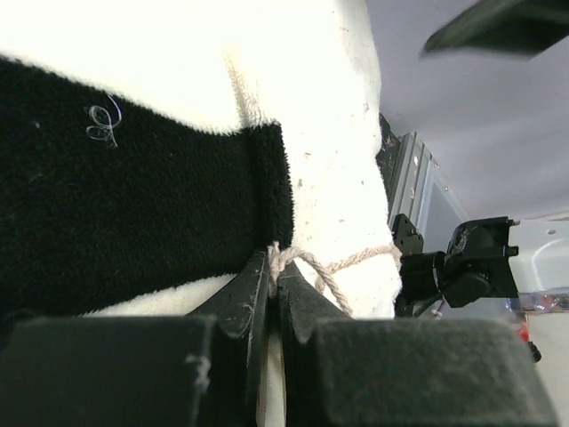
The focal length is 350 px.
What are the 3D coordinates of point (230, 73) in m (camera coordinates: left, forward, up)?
(0.020, 0.150, 0.061)

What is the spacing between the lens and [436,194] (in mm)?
644

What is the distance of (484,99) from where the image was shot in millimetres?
546

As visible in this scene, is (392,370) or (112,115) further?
(112,115)

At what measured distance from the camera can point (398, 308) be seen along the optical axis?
457mm

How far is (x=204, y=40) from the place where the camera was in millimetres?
144

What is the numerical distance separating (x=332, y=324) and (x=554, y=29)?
222 mm

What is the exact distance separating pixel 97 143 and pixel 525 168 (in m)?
0.701

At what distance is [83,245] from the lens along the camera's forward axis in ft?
0.358

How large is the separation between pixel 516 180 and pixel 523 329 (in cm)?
34.3

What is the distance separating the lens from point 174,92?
0.442ft

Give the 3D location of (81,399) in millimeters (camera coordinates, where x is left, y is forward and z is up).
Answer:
(17, 30, -16)

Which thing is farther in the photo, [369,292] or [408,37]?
[408,37]

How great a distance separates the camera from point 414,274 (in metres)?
0.445

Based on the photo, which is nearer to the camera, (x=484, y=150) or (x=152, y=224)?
(x=152, y=224)

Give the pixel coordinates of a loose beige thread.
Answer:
[354,259]

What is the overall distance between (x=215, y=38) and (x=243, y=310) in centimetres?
11.8

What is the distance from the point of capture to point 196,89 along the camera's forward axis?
14.0 cm
